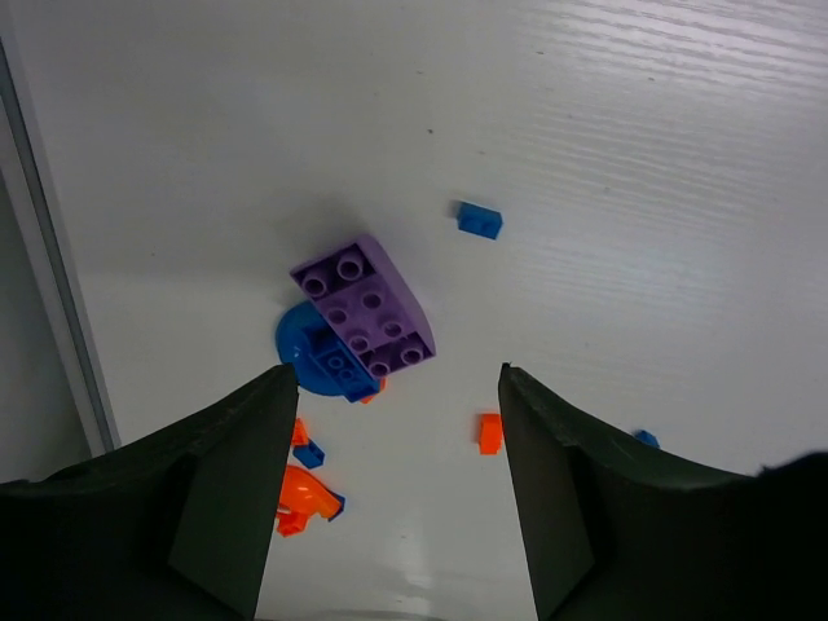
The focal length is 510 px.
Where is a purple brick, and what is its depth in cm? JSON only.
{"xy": [355, 285], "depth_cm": 19.7}
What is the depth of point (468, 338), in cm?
23.5
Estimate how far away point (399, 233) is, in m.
0.20
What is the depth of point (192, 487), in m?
0.08
